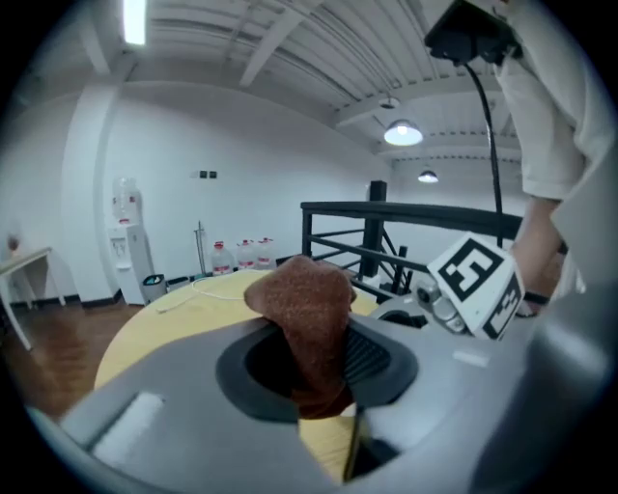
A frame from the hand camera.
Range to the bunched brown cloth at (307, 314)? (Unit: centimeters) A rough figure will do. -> 8 cm
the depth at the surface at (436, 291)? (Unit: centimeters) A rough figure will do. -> 12 cm
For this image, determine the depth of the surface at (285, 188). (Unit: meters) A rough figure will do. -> 2.13 m
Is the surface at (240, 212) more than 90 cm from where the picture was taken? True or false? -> True
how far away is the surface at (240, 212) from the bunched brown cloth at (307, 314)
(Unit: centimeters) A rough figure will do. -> 198 cm
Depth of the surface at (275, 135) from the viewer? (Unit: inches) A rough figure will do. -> 72 in
